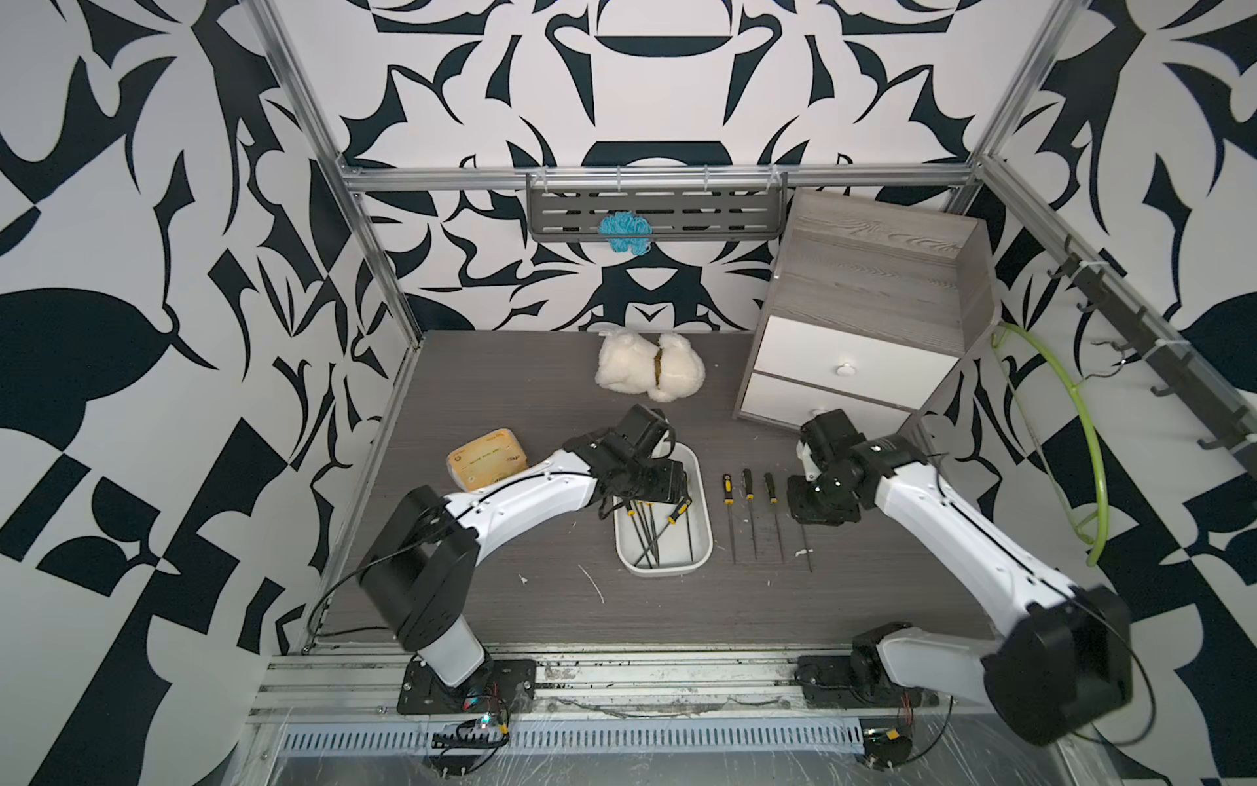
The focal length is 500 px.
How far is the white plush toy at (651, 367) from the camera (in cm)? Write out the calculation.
Opposite edges: (596, 367), (706, 367)
Physical span ≈ 23.3 cm
Span in the image = 706 − 596 = 110 px
Distance from the camera = focal length × physical span / span in the image = 500 × 23.3 / 110 = 105.9 cm
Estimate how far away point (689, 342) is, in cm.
107.0
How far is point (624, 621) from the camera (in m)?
0.816
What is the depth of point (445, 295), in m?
1.172
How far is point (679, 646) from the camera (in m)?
0.806
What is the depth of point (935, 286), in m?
0.868
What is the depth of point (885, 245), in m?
0.932
